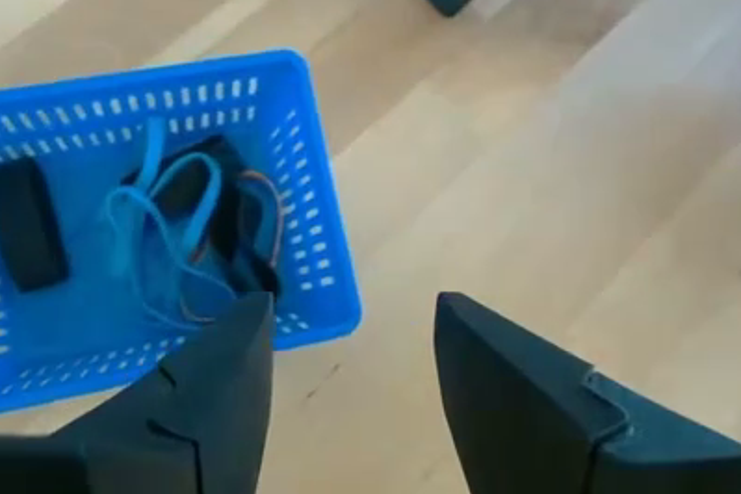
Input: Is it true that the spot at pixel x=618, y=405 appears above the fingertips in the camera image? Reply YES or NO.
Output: NO
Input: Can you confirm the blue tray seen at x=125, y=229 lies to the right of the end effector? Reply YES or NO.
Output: NO
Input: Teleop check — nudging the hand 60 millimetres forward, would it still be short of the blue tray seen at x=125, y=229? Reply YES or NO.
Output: YES
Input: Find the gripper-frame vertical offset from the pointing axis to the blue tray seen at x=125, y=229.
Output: 35 millimetres down
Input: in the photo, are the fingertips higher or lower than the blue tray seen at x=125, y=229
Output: lower
